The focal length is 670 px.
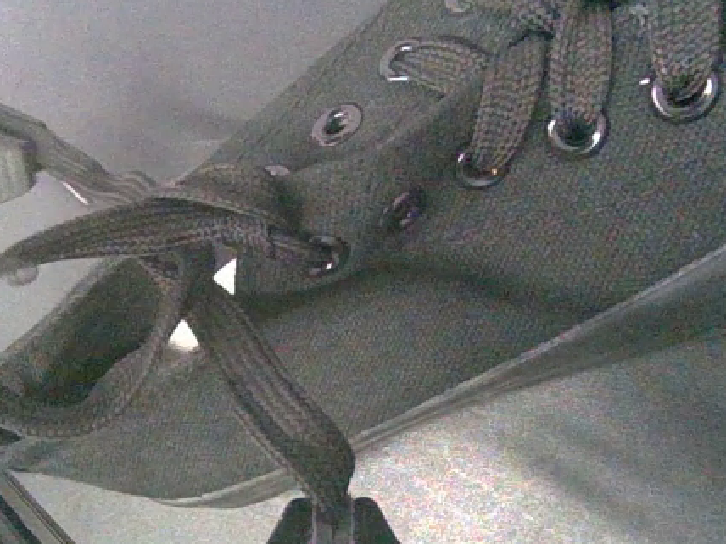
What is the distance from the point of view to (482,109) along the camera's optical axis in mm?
108

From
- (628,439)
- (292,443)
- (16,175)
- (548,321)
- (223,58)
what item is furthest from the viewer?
(223,58)

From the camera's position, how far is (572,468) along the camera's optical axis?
0.144 m

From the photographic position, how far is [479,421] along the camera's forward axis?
15.7cm

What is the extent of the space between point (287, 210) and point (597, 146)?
0.050 m

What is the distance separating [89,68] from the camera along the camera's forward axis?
266 millimetres

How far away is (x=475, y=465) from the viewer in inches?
6.15

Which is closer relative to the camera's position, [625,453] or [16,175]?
[625,453]

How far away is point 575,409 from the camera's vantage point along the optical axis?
0.477 ft

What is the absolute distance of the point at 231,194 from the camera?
101 mm

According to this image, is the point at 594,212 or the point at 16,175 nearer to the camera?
the point at 594,212

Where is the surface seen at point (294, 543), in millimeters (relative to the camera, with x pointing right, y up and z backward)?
(-8, -32, -76)

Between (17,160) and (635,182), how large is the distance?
0.167 m

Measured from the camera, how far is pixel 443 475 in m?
0.160

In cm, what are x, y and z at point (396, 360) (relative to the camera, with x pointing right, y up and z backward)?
(0.6, -1.6, -12.2)

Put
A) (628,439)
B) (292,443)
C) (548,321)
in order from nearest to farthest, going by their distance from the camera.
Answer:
1. (292,443)
2. (548,321)
3. (628,439)

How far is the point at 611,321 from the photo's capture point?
11.4 centimetres

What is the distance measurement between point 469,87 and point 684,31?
31 millimetres

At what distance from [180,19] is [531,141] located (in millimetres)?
172

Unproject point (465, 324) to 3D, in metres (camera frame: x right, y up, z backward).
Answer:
(0.018, -0.009, -0.118)

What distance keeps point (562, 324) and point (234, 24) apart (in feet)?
0.520
